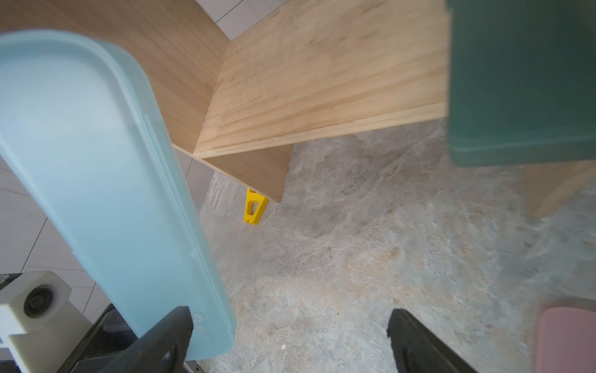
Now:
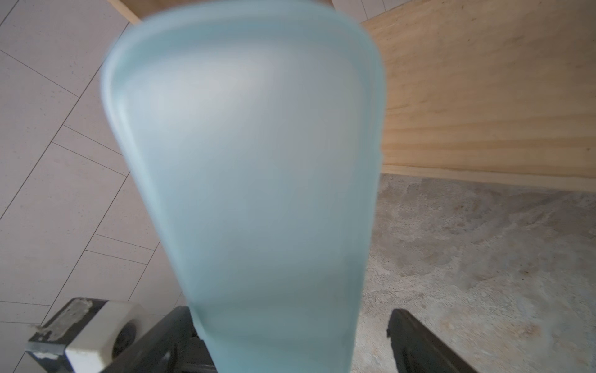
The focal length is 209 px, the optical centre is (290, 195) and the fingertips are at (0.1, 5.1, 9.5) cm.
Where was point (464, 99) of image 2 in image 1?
[288, 86]
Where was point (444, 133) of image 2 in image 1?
[277, 111]
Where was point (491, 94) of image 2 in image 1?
[300, 81]
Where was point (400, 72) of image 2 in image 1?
[259, 72]
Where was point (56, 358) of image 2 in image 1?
out of view
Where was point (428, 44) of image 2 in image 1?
[274, 48]
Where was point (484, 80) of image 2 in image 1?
[296, 71]
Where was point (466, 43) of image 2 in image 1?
[291, 46]
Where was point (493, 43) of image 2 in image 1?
[302, 45]
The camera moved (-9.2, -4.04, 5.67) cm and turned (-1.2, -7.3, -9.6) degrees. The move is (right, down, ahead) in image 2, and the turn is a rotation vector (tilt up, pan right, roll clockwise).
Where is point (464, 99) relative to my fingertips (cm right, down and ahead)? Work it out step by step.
Same point in image 1: (288, 86)
Lens distortion: small
With the camera's turn undone = (288, 86) rotated by (1.2, 7.3, 9.6) degrees = (334, 82)
Parallax in x = 334 − 464 = -130 px
Pixels from centre = 334 − 290 = 44 px
Depth = (focal length × move right − pixels from centre × move ahead) ÷ parallax = (209 × (-9.2) − 44 × 5.67) ÷ (-130) = (-1922.8 − 249.48) ÷ (-130) = -2172.28 ÷ (-130) = 16.7 cm
Right of the camera ≈ 14.0 cm
Down from the camera ≈ -7.2 cm
From the fingertips = (right, down, depth) − fingertips = (14.0, -7.2, 16.7) − (0.1, 5.1, 9.5) = (13.9, -12.3, 7.2) cm
Between the fingers? no
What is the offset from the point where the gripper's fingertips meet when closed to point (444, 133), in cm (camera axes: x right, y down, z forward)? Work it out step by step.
Same point in image 1: (277, 111)
Lens distortion: small
With the camera's turn undone = (277, 111) rotated by (1.2, 7.3, 9.6) degrees = (318, 107)
Parallax in x = 318 − 444 = -126 px
Pixels from centre = 318 − 290 = 28 px
Depth = (focal length × move right − pixels from centre × move ahead) ÷ parallax = (209 × (-9.2) − 28 × 5.67) ÷ (-126) = (-1922.8 − 158.76) ÷ (-126) = -2081.56 ÷ (-126) = 16.5 cm
Right of the camera ≈ 12.3 cm
Down from the camera ≈ -4.6 cm
From the fingertips = (right, down, depth) − fingertips = (12.3, -4.6, 16.5) − (0.1, 5.1, 9.5) = (12.2, -9.7, 7.0) cm
Between the fingers? no
